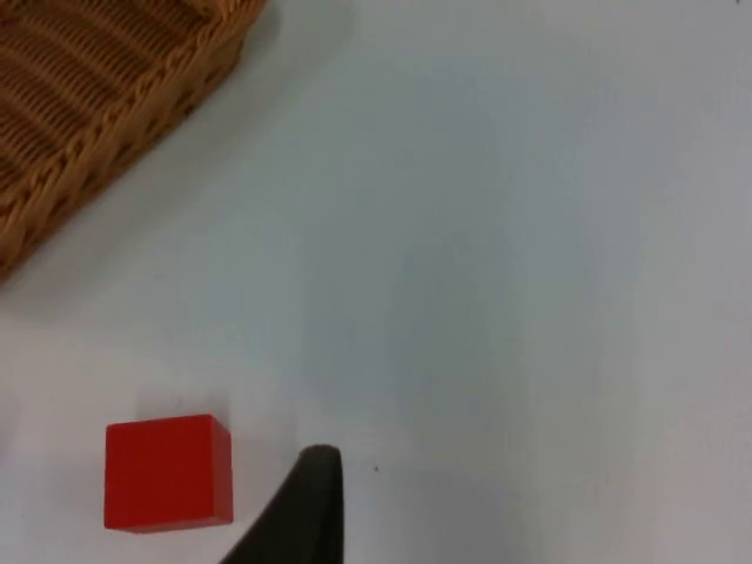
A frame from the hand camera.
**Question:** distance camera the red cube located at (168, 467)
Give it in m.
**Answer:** 0.329

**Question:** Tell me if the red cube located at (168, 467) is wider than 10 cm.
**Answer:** No

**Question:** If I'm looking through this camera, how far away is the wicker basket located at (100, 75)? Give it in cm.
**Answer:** 45.7

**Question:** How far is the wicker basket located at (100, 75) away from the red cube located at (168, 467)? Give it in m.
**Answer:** 0.266

